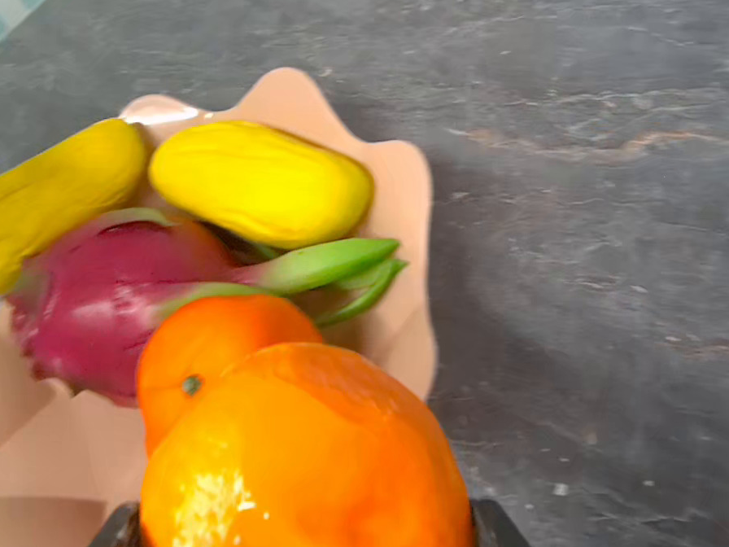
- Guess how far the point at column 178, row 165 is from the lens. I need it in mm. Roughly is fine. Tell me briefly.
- The camera is 271 millimetres from the point at column 178, row 165.
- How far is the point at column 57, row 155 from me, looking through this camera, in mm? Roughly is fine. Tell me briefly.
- Roughly 269 millimetres from the viewpoint.
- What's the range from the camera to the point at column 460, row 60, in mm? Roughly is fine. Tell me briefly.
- 357 millimetres.
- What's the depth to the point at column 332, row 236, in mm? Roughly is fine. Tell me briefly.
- Around 255 millimetres.
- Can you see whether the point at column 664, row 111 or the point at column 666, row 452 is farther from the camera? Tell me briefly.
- That's the point at column 664, row 111.
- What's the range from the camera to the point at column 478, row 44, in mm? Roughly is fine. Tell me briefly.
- It's 360 millimetres away.
